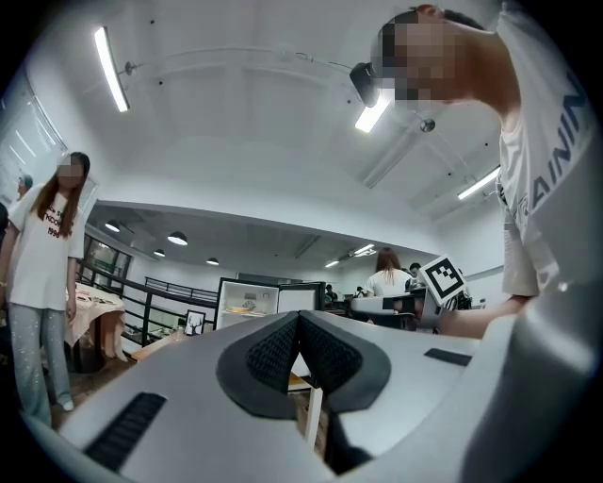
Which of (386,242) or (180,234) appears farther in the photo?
(180,234)

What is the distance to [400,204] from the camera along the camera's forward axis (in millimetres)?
3051

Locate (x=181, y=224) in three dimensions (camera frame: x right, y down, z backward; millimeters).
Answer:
(-3616, -546, -3667)

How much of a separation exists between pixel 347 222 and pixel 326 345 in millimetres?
2475

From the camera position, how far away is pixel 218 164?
209.0 cm

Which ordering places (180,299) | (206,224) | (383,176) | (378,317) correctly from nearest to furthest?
(378,317) < (180,299) < (383,176) < (206,224)

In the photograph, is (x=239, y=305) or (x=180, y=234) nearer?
(x=239, y=305)

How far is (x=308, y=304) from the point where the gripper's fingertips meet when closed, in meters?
0.56

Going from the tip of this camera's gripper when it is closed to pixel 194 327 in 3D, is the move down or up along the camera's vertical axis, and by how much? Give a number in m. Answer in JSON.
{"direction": "down", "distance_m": 0.609}

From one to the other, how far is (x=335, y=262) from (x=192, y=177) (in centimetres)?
487.2

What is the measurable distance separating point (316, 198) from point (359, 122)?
1.35 meters

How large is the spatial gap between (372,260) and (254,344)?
580.8 cm

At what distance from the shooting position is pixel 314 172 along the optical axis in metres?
2.57

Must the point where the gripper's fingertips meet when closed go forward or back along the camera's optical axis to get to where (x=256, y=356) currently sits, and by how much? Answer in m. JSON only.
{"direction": "back", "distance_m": 0.050}

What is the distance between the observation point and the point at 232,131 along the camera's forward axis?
7.005 ft

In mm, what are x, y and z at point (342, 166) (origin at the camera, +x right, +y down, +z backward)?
(902, -1536, -2641)

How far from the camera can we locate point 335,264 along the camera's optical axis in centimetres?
530.9

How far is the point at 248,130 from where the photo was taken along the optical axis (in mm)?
2138

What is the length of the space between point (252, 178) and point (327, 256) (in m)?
4.03

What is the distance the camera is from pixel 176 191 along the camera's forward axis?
5.682 feet

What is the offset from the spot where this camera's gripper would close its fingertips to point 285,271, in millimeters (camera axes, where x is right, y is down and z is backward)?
(-483, 1003, -4885)

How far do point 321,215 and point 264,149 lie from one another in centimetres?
171.1

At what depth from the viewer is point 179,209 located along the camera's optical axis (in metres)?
1.73

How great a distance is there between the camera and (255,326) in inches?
3.14

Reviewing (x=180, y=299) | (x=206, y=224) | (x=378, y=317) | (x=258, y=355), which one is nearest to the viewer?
(x=258, y=355)

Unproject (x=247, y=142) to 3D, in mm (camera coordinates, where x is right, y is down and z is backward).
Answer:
(-1003, -1947, -2388)

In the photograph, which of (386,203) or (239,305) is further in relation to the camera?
(386,203)
